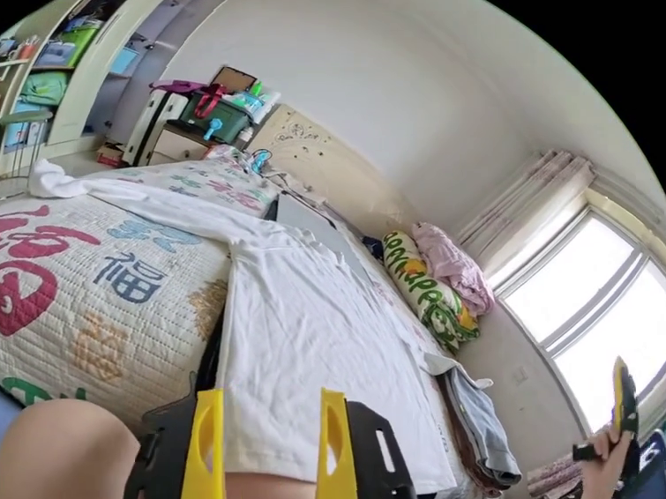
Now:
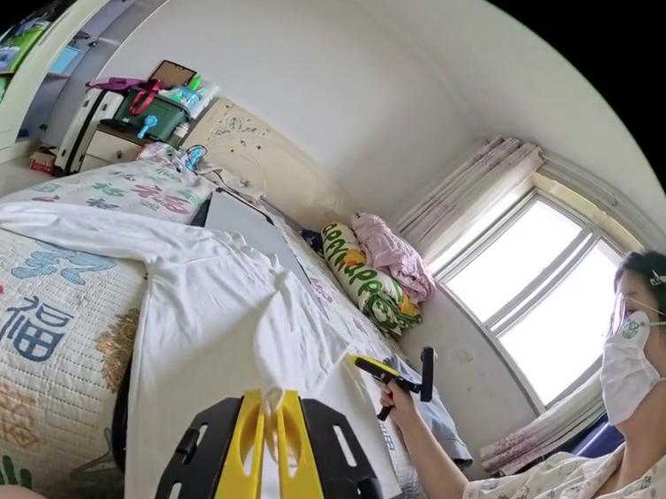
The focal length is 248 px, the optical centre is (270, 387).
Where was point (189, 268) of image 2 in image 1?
[267, 254]
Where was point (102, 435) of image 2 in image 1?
[187, 377]
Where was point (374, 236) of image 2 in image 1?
[435, 246]
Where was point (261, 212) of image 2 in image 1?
[324, 217]
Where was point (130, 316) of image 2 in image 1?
[217, 285]
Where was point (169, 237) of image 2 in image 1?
[247, 226]
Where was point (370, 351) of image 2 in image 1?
[428, 359]
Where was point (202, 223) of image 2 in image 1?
[274, 218]
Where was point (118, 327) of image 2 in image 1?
[207, 290]
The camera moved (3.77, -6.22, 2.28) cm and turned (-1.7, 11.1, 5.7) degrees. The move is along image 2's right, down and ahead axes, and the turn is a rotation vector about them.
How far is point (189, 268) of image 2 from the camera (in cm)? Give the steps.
Match in image 1: (267, 254)
Lens distortion: too large to triangulate
Depth: about 48.5 cm
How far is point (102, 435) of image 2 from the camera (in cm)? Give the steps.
Match in image 1: (187, 377)
Lens distortion: too large to triangulate
Depth: about 24.7 cm
